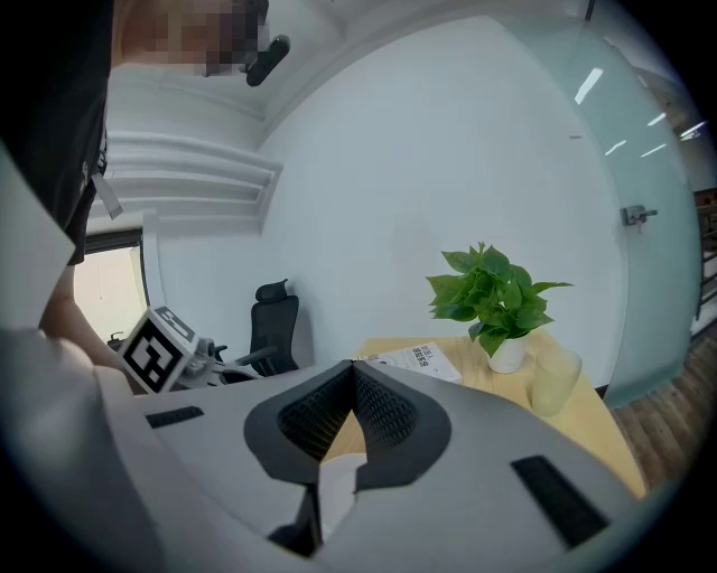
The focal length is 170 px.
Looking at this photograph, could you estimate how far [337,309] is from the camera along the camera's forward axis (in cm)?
113.5

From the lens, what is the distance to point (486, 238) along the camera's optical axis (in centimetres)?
61.2

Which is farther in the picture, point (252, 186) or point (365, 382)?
point (252, 186)

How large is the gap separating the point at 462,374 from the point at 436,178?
2.573 feet

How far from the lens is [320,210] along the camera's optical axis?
1.065m

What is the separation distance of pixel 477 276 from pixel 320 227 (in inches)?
40.05

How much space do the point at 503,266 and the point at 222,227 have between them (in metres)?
1.861

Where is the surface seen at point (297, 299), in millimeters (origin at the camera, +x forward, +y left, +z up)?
(1166, 433, -127)

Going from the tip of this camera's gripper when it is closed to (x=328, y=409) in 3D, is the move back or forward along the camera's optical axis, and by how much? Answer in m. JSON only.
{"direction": "back", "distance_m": 0.028}

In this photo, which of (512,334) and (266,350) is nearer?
(512,334)

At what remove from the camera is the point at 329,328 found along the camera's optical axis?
3.981ft

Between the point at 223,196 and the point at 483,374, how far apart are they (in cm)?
206.9

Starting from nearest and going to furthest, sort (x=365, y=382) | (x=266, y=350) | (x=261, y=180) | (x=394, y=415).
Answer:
(x=394, y=415) < (x=365, y=382) < (x=266, y=350) < (x=261, y=180)

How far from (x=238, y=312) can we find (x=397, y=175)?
161.1 cm

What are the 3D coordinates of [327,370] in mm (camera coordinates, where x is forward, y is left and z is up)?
(93, 18, -53)

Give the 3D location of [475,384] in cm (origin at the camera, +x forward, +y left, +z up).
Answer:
(28.0, -24.7, -21.6)

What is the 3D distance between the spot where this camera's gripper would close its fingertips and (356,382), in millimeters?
15

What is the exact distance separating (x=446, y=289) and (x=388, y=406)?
28.2 centimetres

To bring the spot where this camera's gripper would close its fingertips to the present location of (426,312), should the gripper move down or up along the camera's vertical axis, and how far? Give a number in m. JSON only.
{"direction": "down", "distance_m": 0.105}

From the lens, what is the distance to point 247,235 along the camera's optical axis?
144.2 cm

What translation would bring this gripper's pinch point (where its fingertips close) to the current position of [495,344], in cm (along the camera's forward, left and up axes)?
(14.2, -25.9, -6.2)

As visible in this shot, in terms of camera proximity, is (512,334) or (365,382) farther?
(512,334)

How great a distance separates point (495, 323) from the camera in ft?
0.865

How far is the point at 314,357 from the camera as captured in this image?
139.1 centimetres

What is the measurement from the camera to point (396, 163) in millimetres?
752

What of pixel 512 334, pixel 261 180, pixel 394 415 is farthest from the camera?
pixel 261 180

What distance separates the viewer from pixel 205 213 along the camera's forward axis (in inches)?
44.37
